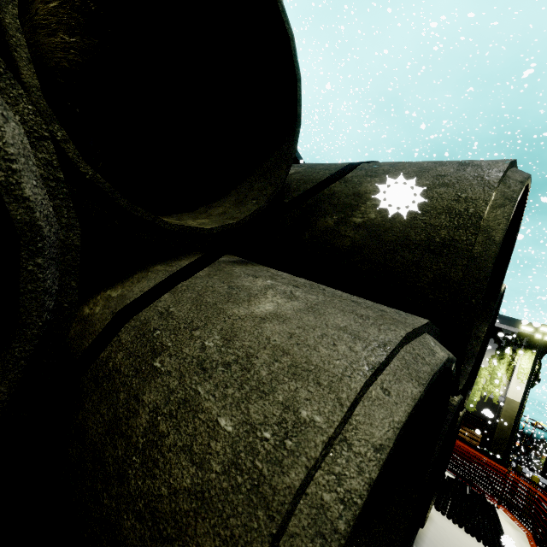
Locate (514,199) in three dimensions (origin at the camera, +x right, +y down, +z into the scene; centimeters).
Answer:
(151, -46, 171)

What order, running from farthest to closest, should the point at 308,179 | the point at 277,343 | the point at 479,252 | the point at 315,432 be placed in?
the point at 308,179, the point at 479,252, the point at 277,343, the point at 315,432

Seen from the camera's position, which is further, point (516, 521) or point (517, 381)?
point (517, 381)

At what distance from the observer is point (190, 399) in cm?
94

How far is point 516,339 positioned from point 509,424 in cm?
602

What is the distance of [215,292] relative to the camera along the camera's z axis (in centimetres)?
141

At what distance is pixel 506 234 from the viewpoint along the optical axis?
279 centimetres

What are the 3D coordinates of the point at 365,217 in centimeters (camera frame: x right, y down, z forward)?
(70, -43, 209)

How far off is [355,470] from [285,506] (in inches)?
8.2

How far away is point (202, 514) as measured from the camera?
28.3 inches

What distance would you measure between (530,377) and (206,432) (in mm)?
25024

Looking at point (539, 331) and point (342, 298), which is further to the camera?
point (539, 331)

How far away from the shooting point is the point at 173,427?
2.98ft

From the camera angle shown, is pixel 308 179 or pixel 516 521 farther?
pixel 516 521

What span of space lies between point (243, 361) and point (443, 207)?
5.41 feet

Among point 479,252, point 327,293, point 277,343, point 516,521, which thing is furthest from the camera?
point 516,521

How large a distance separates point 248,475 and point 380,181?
2.16 m

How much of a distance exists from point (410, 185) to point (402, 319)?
605 mm

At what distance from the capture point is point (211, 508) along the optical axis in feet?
2.35

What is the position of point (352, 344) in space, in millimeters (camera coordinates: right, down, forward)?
(284, 253, 981)

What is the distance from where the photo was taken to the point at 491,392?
67.1 feet

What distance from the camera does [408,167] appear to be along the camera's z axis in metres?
2.26

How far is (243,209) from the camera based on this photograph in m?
2.30
